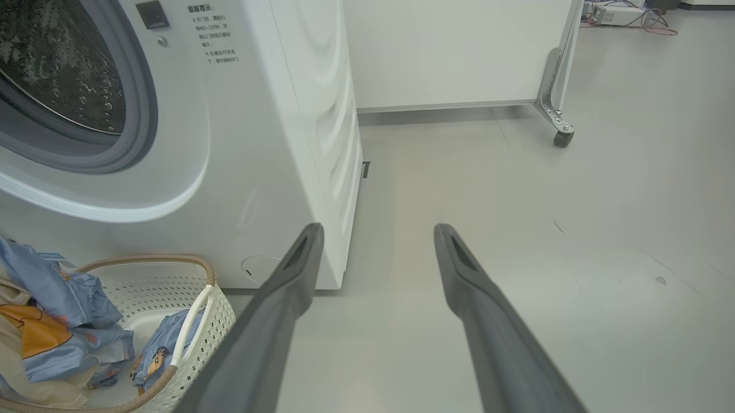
> How far is the caster wheel at (563, 137) from me, looking through this camera? Use m.
0.823 m.
> am i right that the spot at (194, 263) is further from camera than the spot at (348, 241)
(yes/no)
No.
> distance from camera to the spot at (556, 308)? Use m.
0.494 m.
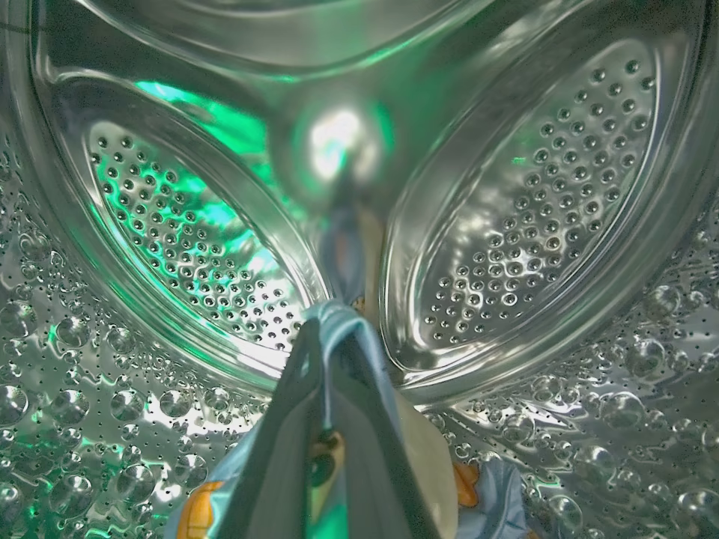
> How far is the spot at (64, 407) from me, looking through this camera? Use m.
0.200 m.
> distance from camera to the spot at (666, 498)? Use m.
0.172 m.
